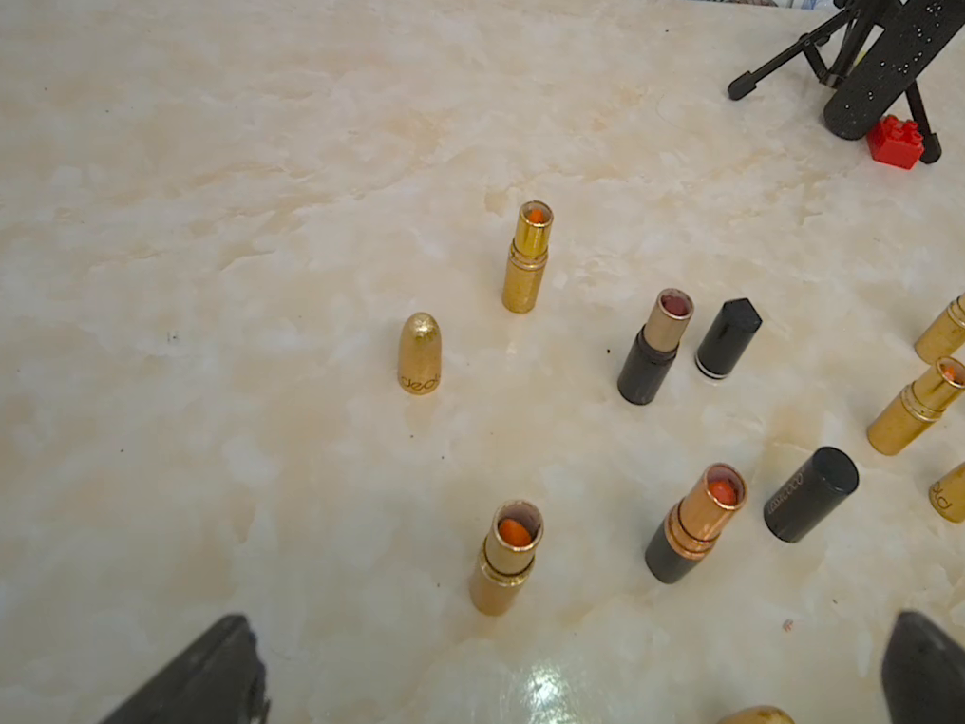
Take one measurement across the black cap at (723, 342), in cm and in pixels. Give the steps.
Real size ≈ 4.2 cm
Opposite edges: (704, 372), (750, 303)
Size in pixels = √((750 − 704)² + (372 − 303)²) = 83 px
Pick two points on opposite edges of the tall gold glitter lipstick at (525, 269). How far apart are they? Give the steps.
Real size ≈ 5.8 cm
Opposite edges: (517, 313), (538, 201)
Size in pixels = √((538 − 517)² + (313 − 201)²) = 114 px
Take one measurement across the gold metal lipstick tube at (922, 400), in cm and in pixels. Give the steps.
Real size ≈ 5.8 cm
Opposite edges: (875, 449), (960, 363)
Size in pixels = √((960 − 875)² + (449 − 363)²) = 121 px
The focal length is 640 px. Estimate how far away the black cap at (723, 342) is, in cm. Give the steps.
Depth = focal length × real size ÷ size in pixels = 640 × 4.2 ÷ 83 = 32.4 cm
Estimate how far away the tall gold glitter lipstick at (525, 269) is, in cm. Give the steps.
Depth = focal length × real size ÷ size in pixels = 640 × 5.8 ÷ 114 = 32.6 cm
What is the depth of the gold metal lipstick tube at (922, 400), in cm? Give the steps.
Depth = focal length × real size ÷ size in pixels = 640 × 5.8 ÷ 121 = 30.7 cm
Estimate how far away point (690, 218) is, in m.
0.411
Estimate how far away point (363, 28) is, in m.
0.464
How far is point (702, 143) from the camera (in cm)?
46.8
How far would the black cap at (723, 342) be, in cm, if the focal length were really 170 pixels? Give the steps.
Depth = focal length × real size ÷ size in pixels = 170 × 4.2 ÷ 83 = 8.6 cm
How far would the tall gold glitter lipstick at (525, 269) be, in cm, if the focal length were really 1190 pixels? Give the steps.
Depth = focal length × real size ÷ size in pixels = 1190 × 5.8 ÷ 114 = 60.5 cm
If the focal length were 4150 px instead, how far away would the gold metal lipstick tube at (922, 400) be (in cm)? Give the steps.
Depth = focal length × real size ÷ size in pixels = 4150 × 5.8 ÷ 121 = 198.9 cm
